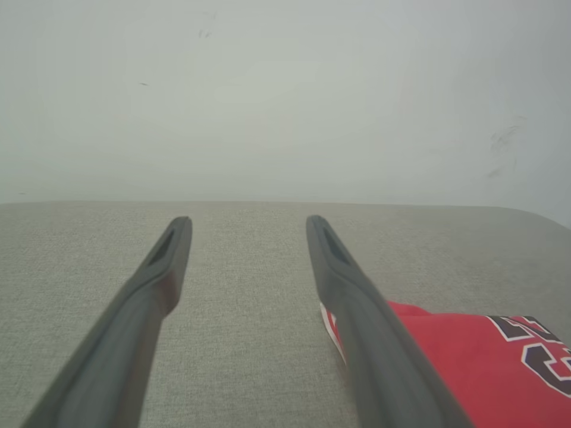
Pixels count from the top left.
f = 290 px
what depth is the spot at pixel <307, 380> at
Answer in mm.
228 mm, roughly.

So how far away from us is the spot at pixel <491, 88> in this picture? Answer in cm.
It's roughly 67.1 cm from the lens.

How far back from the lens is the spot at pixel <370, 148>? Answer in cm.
Roughly 67.3 cm.

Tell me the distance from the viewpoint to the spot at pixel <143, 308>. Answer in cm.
6.9 cm or so.

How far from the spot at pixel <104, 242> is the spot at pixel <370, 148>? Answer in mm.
roughly 565 mm

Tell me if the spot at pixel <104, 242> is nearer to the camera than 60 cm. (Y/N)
Y

